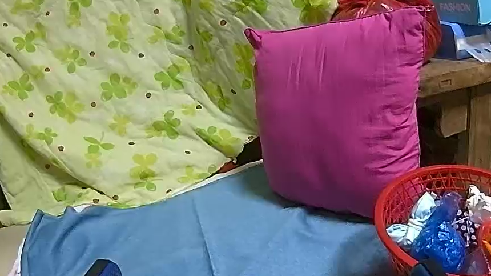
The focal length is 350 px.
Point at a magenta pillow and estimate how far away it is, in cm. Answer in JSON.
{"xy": [334, 108], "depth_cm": 56.3}
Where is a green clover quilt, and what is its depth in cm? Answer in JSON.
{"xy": [149, 15], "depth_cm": 109.1}
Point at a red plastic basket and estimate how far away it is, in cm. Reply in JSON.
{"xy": [404, 196], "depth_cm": 48.9}
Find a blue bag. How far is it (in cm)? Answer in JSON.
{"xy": [438, 241], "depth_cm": 35.2}
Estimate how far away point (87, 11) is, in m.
1.026
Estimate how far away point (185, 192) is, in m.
0.987
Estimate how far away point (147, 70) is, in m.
1.132
